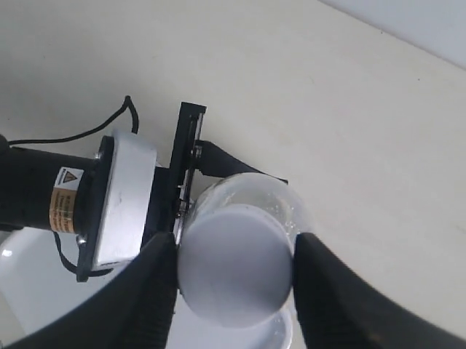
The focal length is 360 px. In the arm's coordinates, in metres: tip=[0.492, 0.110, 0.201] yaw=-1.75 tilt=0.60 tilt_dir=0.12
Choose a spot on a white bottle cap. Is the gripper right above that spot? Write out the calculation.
White bottle cap: at (234, 264)
Spot straight below the gripper: (274, 247)
Error right in the picture ~ 0.002 m
Error up in the picture ~ 0.000 m
Picture right, in the arm's axes = (cos(yaw), sin(yaw)) = (cos(-1.75), sin(-1.75)) = (-0.178, -0.984)
Picture up, in the arm's axes = (-sin(yaw), cos(yaw)) = (0.984, -0.178)
Move = error right * picture right + error up * picture up = 0.002 * (-0.178, -0.984) + 0.000 * (0.984, -0.178) = (0.000, -0.002) m
Target = tip + move = (0.492, 0.110) + (0.000, -0.002) = (0.492, 0.108) m
Length of the move = sqrt(0.000**2 + (-0.002)**2) = 0.002 m
Lined up (within 0.02 m)? 0.002 < 0.02, so yes
